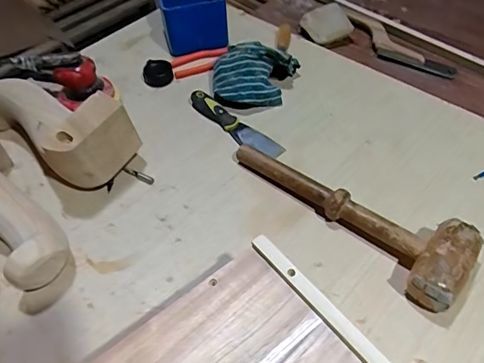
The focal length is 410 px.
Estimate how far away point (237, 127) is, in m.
0.711
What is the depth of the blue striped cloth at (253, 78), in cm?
76.8
